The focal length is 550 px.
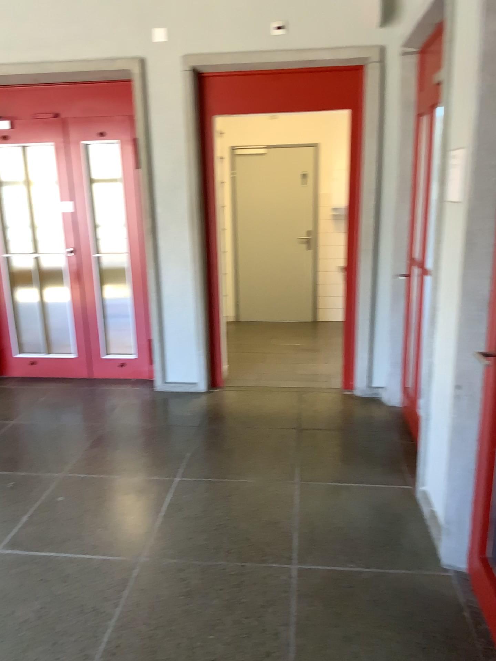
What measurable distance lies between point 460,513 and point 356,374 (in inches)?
81.5

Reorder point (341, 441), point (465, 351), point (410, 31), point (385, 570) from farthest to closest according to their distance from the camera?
point (341, 441)
point (410, 31)
point (385, 570)
point (465, 351)

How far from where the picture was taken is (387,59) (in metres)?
3.65

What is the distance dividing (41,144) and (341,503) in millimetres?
3470

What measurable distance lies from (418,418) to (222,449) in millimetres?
1218

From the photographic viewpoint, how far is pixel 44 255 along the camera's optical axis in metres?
4.52

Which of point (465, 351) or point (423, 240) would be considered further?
point (423, 240)

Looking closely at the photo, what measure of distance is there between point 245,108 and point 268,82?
24 centimetres

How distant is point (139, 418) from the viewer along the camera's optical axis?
12.7ft

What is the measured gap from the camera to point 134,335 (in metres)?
4.57

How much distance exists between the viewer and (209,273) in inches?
166

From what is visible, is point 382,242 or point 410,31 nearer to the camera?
point 410,31

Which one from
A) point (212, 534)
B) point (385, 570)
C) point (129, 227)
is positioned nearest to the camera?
point (385, 570)

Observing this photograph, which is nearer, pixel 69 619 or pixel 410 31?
pixel 69 619

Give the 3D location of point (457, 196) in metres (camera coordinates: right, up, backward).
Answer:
(0.76, 0.46, -1.98)

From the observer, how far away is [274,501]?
2824 millimetres

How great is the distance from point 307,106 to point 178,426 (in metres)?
2.41

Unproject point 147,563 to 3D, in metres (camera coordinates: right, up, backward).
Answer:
(-0.43, -1.04, -2.38)

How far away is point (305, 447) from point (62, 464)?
4.80ft

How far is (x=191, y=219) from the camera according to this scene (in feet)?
13.3

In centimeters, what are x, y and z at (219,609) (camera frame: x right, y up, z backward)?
(-11, -110, -211)

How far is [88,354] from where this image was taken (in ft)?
15.4

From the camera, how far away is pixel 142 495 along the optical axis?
290cm
